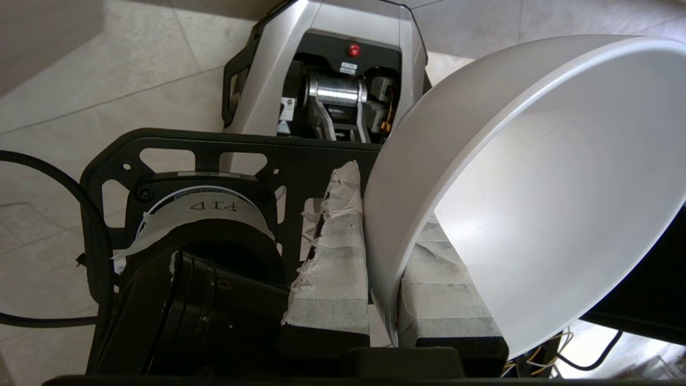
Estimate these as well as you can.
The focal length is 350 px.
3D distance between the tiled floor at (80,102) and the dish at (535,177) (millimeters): 1083
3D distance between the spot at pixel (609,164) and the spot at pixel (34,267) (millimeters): 1420
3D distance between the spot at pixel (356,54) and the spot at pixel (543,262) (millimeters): 734
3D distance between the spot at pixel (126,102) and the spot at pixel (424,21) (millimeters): 883
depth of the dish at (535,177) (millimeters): 176
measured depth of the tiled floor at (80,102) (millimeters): 888
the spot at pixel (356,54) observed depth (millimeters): 816
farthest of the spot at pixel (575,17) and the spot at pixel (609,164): spot at pixel (575,17)
